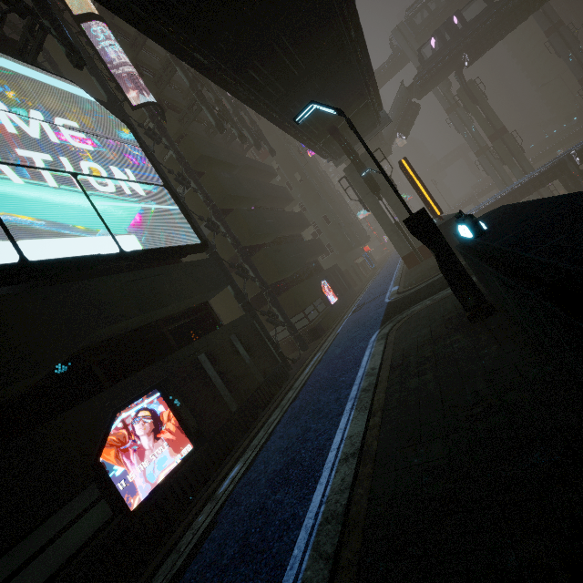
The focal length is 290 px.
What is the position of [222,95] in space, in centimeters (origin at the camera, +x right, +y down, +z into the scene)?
(-566, -1616, 2400)

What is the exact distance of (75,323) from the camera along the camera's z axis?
291 inches

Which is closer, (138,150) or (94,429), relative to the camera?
(94,429)

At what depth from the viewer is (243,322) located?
1261 centimetres

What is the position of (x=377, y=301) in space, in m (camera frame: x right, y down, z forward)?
(5.20, 0.63, 17.59)

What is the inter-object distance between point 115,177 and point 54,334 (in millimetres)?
6602

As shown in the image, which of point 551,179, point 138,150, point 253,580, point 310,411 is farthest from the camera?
point 551,179

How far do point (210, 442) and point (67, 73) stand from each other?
2981cm

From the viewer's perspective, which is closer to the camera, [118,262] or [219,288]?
[118,262]

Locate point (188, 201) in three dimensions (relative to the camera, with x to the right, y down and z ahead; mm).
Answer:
(-6806, -5906, 19188)

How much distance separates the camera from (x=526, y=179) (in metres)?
35.2

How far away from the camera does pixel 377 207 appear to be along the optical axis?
21844 millimetres

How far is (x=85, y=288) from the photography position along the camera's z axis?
8.05 meters

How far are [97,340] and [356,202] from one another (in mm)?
77806

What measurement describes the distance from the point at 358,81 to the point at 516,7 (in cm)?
3530

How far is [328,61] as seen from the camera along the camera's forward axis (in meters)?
13.2

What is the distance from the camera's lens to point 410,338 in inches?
344

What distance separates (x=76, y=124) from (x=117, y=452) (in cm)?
1126

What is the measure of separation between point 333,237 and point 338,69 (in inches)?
824

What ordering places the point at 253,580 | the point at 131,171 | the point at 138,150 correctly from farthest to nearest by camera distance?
the point at 138,150 → the point at 131,171 → the point at 253,580

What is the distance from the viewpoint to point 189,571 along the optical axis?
4934mm

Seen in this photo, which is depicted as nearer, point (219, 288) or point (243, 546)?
point (243, 546)

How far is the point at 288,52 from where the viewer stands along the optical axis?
11.4 metres
